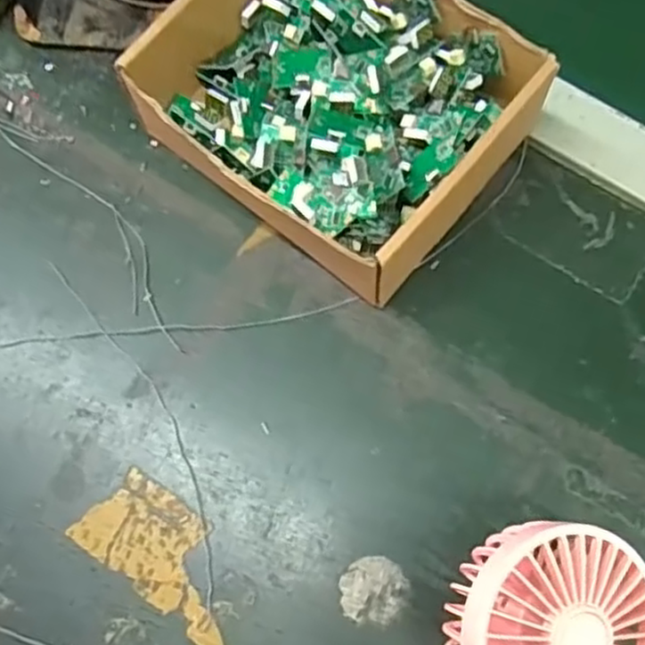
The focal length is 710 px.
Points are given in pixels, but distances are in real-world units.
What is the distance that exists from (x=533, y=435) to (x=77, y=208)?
264mm

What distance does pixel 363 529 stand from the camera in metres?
0.329

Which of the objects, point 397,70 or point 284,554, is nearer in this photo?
point 284,554

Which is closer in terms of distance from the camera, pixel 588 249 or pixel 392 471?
pixel 392 471

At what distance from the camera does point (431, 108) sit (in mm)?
372

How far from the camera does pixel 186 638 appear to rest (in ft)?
1.033

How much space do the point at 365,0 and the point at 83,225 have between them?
190mm

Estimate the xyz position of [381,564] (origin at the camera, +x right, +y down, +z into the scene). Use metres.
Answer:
(0.028, 0.114, 0.322)

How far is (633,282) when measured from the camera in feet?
1.193

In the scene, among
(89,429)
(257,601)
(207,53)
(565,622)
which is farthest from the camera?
(207,53)

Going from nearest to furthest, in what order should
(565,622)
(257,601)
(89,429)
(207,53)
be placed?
(565,622)
(257,601)
(89,429)
(207,53)

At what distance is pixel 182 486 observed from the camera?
339 millimetres

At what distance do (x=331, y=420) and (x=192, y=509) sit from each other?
7.9 cm

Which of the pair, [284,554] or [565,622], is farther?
[284,554]

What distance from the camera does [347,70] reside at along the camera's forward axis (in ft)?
1.258

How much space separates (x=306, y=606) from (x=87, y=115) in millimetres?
286

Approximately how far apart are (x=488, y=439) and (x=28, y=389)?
22.9 centimetres

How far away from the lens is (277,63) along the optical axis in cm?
38.6

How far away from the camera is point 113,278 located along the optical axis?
0.377 meters

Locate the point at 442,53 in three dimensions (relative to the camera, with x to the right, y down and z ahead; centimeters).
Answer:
(6.3, -13.8, 38.6)

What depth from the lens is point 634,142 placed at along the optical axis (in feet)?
1.276

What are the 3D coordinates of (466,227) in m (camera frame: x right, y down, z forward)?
(0.076, -0.048, 0.377)

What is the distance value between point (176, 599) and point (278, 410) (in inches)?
3.97
